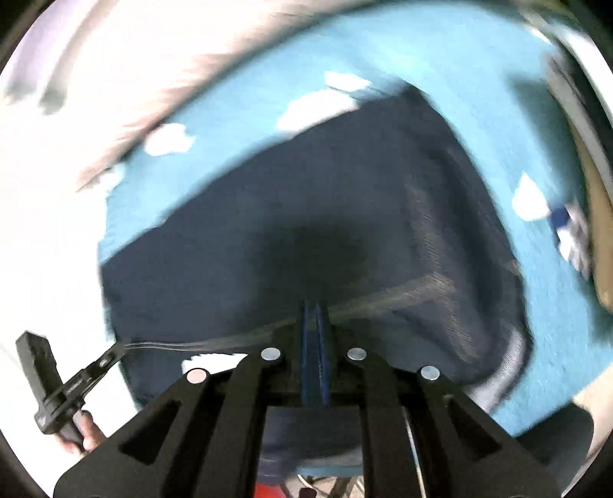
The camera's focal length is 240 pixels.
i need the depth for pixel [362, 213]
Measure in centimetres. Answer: 17.5
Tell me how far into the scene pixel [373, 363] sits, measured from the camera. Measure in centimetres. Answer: 7.4
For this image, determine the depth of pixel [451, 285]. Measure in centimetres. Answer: 15.0
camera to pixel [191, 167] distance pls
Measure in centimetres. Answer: 27.2
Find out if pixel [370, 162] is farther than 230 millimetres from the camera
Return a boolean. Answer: false
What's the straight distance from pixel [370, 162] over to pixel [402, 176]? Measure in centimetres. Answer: 2.8
